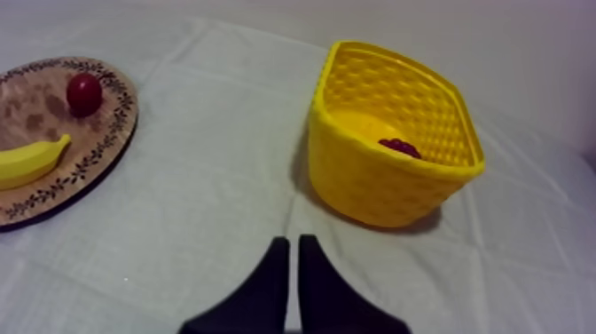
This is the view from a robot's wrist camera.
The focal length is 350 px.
**Give me the depth of point [88, 165]. Report lengths in mm.**
296mm

**What's the depth of the yellow basket seen at [380, 182] in this frame (mm)?**
294mm

**So how far is the yellow basket seen at [380, 182] from point [320, 27] (mm)?**
423mm

**Point [88, 165] to point [118, 306], how far (mm)?**
150mm

**Work out whether point [70, 254] or point [480, 244] is the more distant one.**
point [480, 244]

**What's the z-distance of point [118, 306] from the camera (mm)?**
225mm

